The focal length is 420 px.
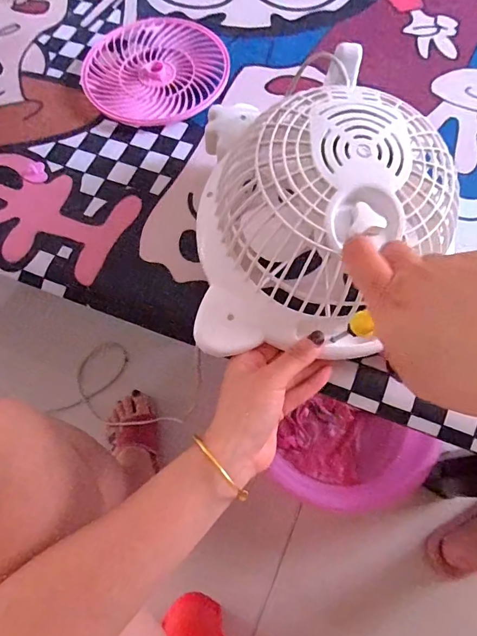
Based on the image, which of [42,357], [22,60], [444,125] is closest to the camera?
[444,125]

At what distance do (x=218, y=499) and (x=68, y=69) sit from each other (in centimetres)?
57.2

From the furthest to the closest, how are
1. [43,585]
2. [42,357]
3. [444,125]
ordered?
1. [42,357]
2. [444,125]
3. [43,585]

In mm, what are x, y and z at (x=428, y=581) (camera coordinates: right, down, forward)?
(310, 431, 689)

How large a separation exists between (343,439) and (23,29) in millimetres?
816

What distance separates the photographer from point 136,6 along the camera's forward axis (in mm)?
606

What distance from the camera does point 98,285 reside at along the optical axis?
1.448 ft

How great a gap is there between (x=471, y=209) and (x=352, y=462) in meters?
0.488

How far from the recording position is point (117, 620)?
29.7 cm

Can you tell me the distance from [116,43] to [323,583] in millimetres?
887

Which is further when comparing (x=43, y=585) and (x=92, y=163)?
(x=92, y=163)

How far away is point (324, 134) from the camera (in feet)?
1.024

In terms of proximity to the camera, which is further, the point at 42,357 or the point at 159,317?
the point at 42,357

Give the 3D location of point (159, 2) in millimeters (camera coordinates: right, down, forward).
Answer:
(-114, -455, 608)

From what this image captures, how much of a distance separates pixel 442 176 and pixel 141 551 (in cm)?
35.3

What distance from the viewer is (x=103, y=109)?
0.522 m

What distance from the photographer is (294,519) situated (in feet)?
2.451

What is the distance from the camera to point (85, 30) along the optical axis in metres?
0.597

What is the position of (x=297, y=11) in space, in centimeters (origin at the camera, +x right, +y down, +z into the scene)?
(8.2, -42.8, 59.0)

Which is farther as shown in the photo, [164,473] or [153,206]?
[153,206]

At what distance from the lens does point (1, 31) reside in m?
0.580

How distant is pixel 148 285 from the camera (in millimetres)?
440

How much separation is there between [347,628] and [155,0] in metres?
1.012
